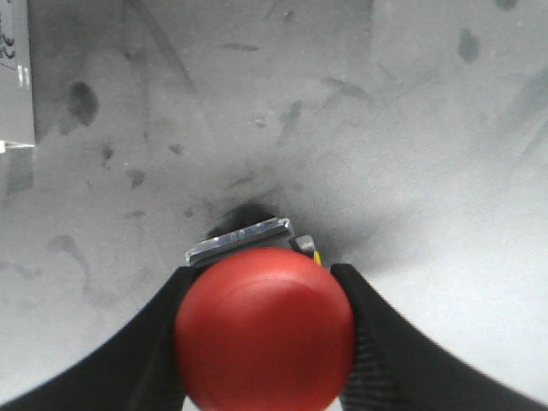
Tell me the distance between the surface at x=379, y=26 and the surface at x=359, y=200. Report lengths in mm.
Roughly 68 mm.
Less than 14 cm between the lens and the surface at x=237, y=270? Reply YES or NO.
YES.
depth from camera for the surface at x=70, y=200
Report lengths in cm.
Roughly 17.2 cm.
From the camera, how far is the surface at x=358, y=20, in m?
Roughly 0.166 m.
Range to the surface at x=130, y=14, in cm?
Roughly 16.9 cm.
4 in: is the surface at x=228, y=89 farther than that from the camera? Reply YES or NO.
YES.
